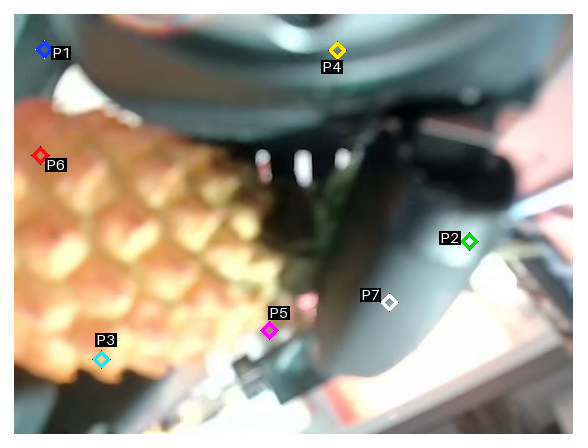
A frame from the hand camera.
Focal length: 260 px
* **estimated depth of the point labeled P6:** 6.8 cm
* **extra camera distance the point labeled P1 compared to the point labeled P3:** 15.7 cm
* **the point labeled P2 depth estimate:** 5.1 cm
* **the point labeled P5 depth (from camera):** 9.6 cm
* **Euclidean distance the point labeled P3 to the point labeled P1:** 31.6 cm
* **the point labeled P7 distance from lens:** 6.2 cm
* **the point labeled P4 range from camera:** 4.5 cm
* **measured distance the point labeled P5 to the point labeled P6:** 8.3 cm
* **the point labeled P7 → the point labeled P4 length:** 5.3 cm
